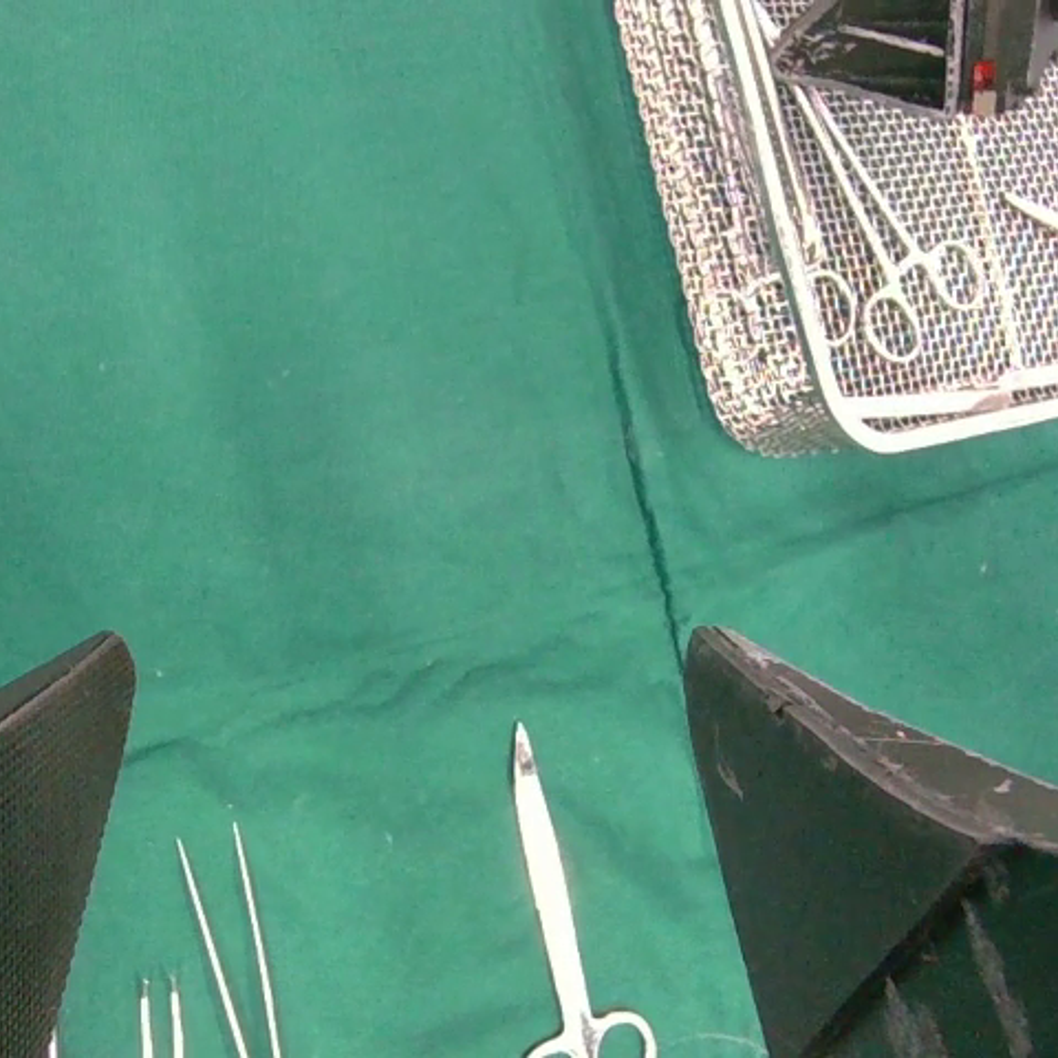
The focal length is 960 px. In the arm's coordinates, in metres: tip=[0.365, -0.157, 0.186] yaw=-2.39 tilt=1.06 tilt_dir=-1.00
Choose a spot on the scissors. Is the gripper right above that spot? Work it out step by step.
Scissors: pixel (532, 816)
Where the gripper would land: (249, 669)
Offset right in the picture ≈ 0.099 m
Offset up in the picture ≈ -0.050 m
Picture right, in the arm's axes = (cos(yaw), sin(yaw)) = (cos(-2.39), sin(-2.39)) = (-0.731, -0.683)
Picture up, in the arm's axes = (-sin(yaw), cos(yaw)) = (0.683, -0.731)
Move = offset right × picture right + offset up × picture up = 0.099 × (-0.731, -0.683) + (-0.050) × (0.683, -0.731) = (-0.107, -0.031) m
Goal = tip + move = (0.365, -0.157) + (-0.107, -0.031) = (0.258, -0.188) m
Distance to move = √((-0.107)² + (-0.031)²) = 0.111 m
Lined up (within 0.02 m)? 0.111 ≥ 0.02, so no
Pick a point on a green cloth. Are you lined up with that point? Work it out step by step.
Green cloth: pixel (31, 320)
Where the gripper would land: (249, 669)
Offset right in the picture ≈ -0.071 m
Offset up in the picture ≈ 0.106 m
Picture right, in the arm's axes = (cos(yaw), sin(yaw)) = (cos(-2.39), sin(-2.39)) = (-0.731, -0.683)
Picture up, in the arm's axes = (-sin(yaw), cos(yaw)) = (0.683, -0.731)
Move = offset right × picture right + offset up × picture up = -0.071 × (-0.731, -0.683) + 0.106 × (0.683, -0.731) = (0.124, -0.029) m
Goal = tip + move = (0.365, -0.157) + (0.124, -0.029) = (0.489, -0.186) m
Distance to move = √(0.124² + (-0.029)²) = 0.127 m
Lined up (within 0.02 m)? 0.127 ≥ 0.02, so no
